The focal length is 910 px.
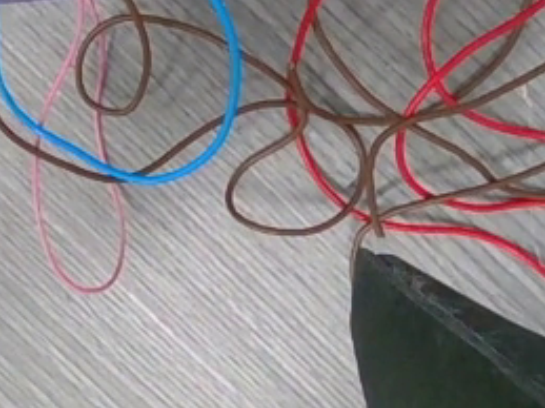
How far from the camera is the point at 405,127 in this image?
215mm

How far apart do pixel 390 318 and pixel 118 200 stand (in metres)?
0.130

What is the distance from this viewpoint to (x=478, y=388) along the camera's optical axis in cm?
10.6

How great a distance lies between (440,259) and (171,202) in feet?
0.241

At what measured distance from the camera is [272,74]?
223mm

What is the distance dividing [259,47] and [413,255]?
69 mm

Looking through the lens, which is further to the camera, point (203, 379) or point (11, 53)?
point (203, 379)

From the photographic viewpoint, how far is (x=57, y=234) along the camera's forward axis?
260 millimetres

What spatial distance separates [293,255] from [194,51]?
0.206 ft

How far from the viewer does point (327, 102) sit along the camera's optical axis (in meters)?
0.241

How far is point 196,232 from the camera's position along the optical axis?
25.7 cm

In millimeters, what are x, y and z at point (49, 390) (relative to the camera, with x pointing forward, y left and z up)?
(279, 70, -58)

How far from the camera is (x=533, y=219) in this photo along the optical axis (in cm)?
24.8

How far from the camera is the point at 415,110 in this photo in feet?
0.705

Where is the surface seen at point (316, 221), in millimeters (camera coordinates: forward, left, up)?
(252, -11, -5)

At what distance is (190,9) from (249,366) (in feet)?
0.345

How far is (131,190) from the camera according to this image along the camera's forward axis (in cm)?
25.3

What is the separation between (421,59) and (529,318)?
0.076m

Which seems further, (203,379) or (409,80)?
(203,379)

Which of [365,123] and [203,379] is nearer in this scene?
[365,123]

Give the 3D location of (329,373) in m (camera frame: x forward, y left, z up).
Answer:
(0.269, -0.015, -0.048)
